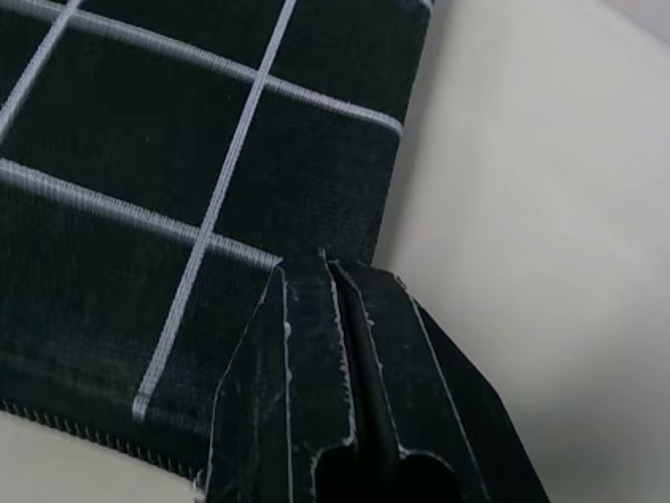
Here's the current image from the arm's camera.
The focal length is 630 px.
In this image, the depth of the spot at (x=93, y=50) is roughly 11.5 centimeters.
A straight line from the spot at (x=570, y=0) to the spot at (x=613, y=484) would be 12.8 centimeters long.
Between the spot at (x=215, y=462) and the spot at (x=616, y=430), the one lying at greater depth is the spot at (x=616, y=430).
